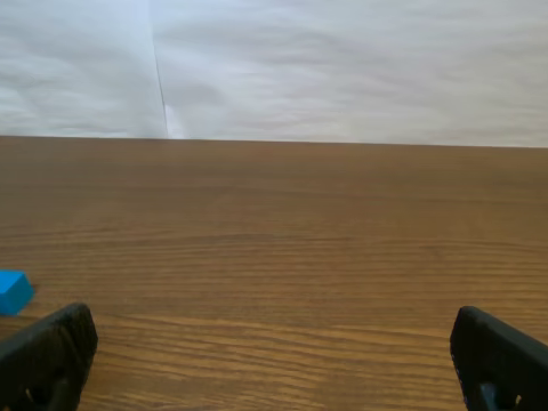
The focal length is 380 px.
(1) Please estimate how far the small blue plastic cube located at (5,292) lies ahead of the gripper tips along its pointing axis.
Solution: 16.3 centimetres
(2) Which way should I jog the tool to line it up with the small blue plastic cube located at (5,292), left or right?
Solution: left
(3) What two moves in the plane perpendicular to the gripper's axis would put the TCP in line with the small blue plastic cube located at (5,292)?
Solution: left 22.6 centimetres; down 13.5 centimetres
